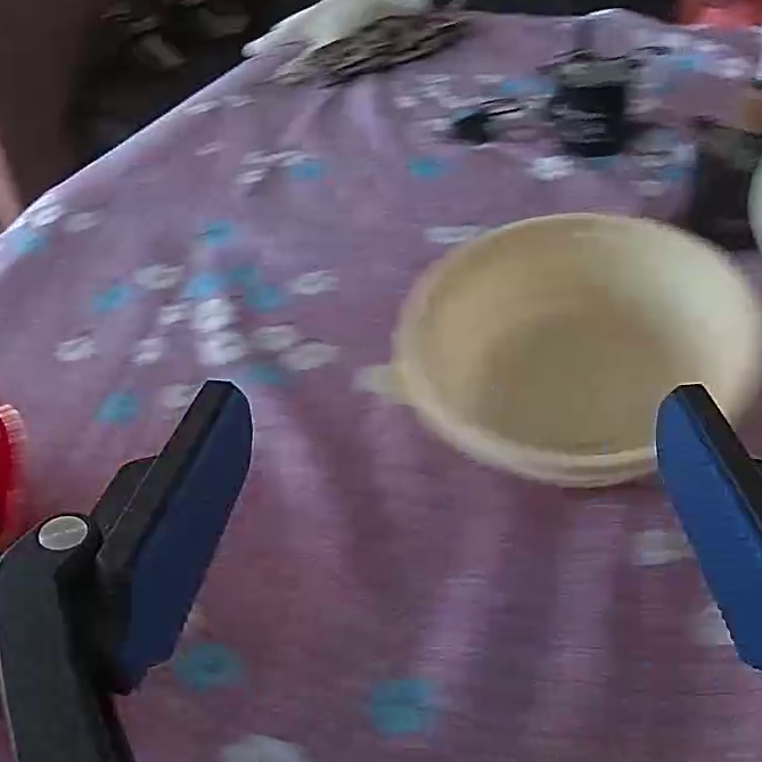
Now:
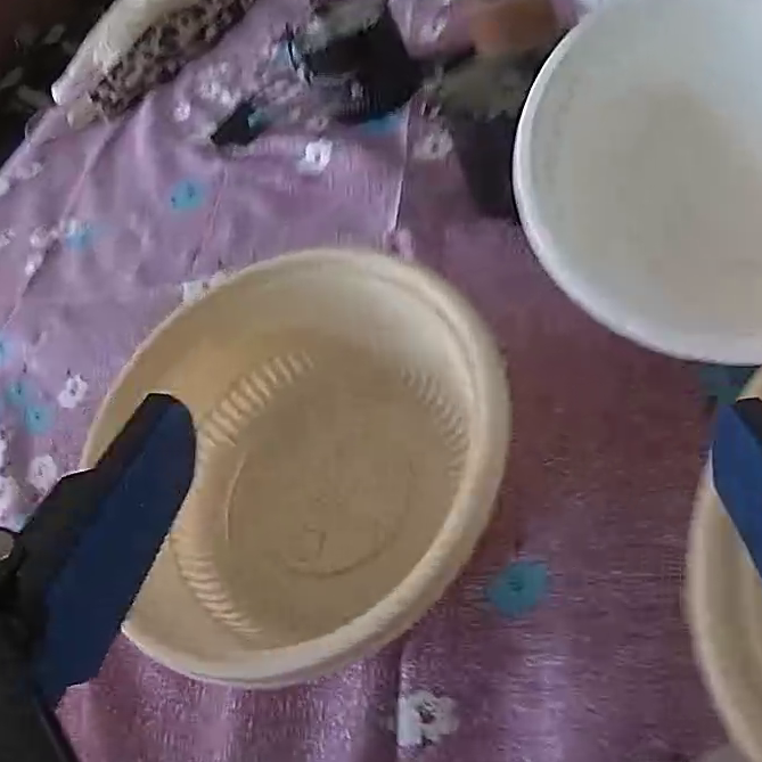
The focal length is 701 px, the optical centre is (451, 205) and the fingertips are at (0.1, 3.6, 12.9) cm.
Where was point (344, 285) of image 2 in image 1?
[647, 242]
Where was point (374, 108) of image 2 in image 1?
[605, 146]
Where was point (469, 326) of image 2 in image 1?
[743, 280]
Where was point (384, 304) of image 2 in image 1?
[676, 260]
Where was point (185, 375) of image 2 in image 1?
[496, 275]
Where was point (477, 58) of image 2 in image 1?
[725, 129]
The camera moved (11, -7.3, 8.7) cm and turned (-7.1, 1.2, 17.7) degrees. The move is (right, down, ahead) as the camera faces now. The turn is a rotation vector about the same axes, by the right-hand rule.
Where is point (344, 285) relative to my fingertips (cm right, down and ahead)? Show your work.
In image 1: (647, 242)
Lens distortion: small
Corrected for the turn = (647, 242) rotated by (7.1, -1.2, -17.7) degrees = (621, 97)
Shift in x = 621 - 344 = 277 px
Pixels from centre = 621 - 451 = 170 px
Depth = (focal length · move right - pixels from centre · move ahead) / shift = (701 · 11 - 170 · 8.7) / 277 = (7711 - 1479) / 277 = 6232 / 277 = 22.5 cm
Right of the camera = (x - centre x) · depth / focal length = (344 - 451) · 22.5 / 701 = -3.4 cm
Down from the camera = (y - centre y) · depth / focal length = (285 - 205) · 22.5 / 701 = 2.6 cm
Offset = (right, down, depth) - fingertips = (-3.4, 2.6, 22.5) - (0.1, 3.6, 12.9) = (-3.5, -1.0, 9.6) cm
Would the fingertips close on that exact spot? no
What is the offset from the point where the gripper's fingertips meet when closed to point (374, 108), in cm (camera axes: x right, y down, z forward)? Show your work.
In image 1: (605, 146)
Lens distortion: small
Corrected for the turn = (605, 146) rotated by (7.1, -1.2, -17.7) degrees = (554, 16)
Shift in x = 554 - 374 = 180 px
Pixels from centre = 554 - 451 = 103 px
Depth = (focal length · move right - pixels from centre · move ahead) / shift = (701 · 11 - 103 · 8.7) / 180 = (7711 - 896.1) / 180 = 6814.9 / 180 = 37.9 cm
Right of the camera = (x - centre x) · depth / focal length = (374 - 451) · 37.9 / 701 = -4.2 cm
Down from the camera = (y - centre y) · depth / focal length = (108 - 205) · 37.9 / 701 = -5.2 cm
Offset = (right, down, depth) - fingertips = (-4.2, -5.2, 37.9) - (0.1, 3.6, 12.9) = (-4.3, -8.8, 25.0) cm
Would the fingertips close on that exact spot? no
